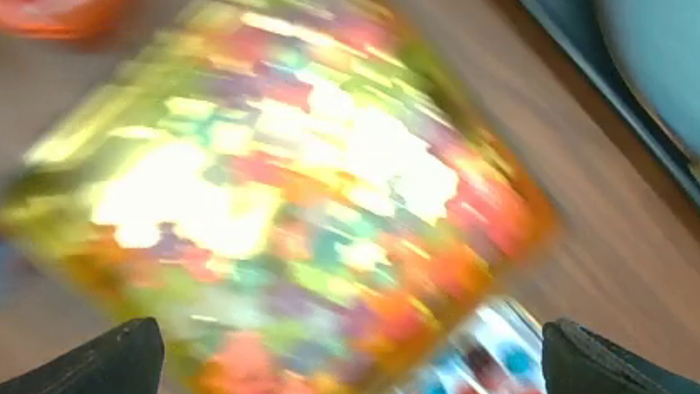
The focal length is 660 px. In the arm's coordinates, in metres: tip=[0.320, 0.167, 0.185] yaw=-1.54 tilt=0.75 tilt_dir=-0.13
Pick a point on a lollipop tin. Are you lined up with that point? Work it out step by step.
Lollipop tin: pixel (282, 183)
Where the gripper would land if lowered straight down: (302, 242)
Error right in the image ≈ -0.008 m
Error up in the image ≈ 0.027 m
Image right, in the arm's axes = (cos(yaw), sin(yaw)) = (cos(-1.54), sin(-1.54)) = (0.031, -1.000)
Image up, in the arm's axes = (-sin(yaw), cos(yaw)) = (1.000, 0.031)
Move = error right × image right + error up × image up = -0.008 × (0.031, -1.000) + 0.027 × (1.000, 0.031) = (0.027, 0.009) m
New position = tip + move = (0.320, 0.167) + (0.027, 0.009) = (0.347, 0.176) m
Length of the move = √(0.027² + 0.009²) = 0.028 m
Lined up (within 0.02 m)? 0.028 ≥ 0.02, so no
